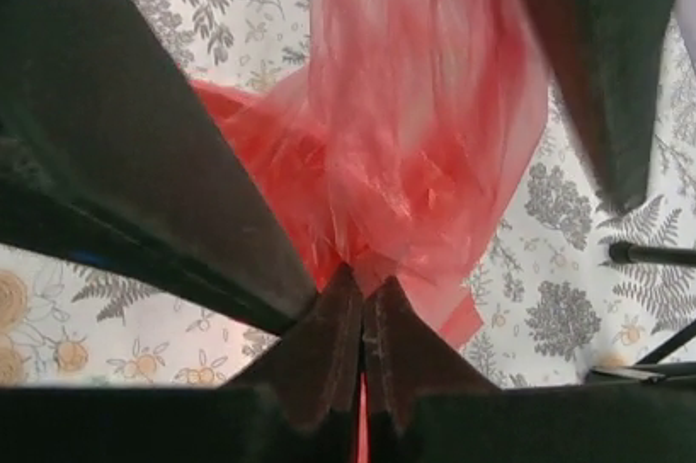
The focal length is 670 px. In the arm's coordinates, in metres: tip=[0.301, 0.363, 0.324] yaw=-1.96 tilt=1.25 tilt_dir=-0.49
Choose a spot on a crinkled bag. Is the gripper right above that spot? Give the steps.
Crinkled bag: pixel (388, 152)
Going straight down, the gripper lands at: (365, 275)
Gap right in the picture ≈ -0.007 m, after correcting for the viewing angle (in raw pixels, the point is right of the landing spot)
Gap up in the picture ≈ 0.013 m
Picture right, in the arm's axes = (cos(yaw), sin(yaw)) = (cos(-1.96), sin(-1.96)) = (-0.379, -0.925)
Picture up, in the arm's axes = (-sin(yaw), cos(yaw)) = (0.925, -0.379)
Move = gap right · picture right + gap up · picture up = -0.007 · (-0.379, -0.925) + 0.013 · (0.925, -0.379) = (0.015, 0.002) m
New position = tip + move = (0.301, 0.363) + (0.015, 0.002) = (0.316, 0.365) m
Length of the move = √(0.015² + 0.002²) = 0.015 m
Lined up (within 0.02 m)? 0.015 < 0.02, so yes
